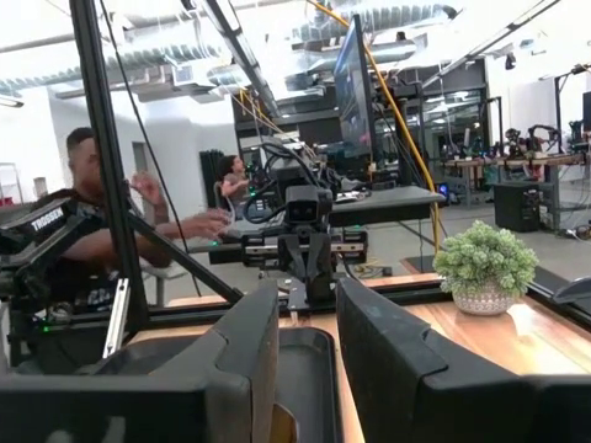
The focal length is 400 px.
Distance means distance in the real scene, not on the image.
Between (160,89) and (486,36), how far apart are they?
165.66 inches

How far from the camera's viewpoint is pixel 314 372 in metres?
0.538

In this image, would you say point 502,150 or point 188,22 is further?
point 502,150

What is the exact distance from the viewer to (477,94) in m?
5.440

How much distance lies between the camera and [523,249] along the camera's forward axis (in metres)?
0.627

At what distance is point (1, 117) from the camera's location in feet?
15.511

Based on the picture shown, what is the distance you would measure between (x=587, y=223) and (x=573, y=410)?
4948 mm

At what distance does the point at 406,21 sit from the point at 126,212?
15.410ft

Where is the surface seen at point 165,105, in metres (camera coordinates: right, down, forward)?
(-1.845, -1.647, 5.536)

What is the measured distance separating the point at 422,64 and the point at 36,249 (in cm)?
566.2

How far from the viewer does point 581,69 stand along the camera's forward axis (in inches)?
184.43

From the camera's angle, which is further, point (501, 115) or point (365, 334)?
point (501, 115)

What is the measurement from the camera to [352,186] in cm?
159.9

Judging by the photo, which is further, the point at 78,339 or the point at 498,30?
the point at 498,30

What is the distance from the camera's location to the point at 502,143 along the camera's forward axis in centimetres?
525.7

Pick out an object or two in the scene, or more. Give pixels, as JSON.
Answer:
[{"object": "table", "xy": [473, 345]}]

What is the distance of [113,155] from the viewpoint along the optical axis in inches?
28.59

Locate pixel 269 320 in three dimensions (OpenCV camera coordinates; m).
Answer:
(-0.005, 0.020, 0.080)
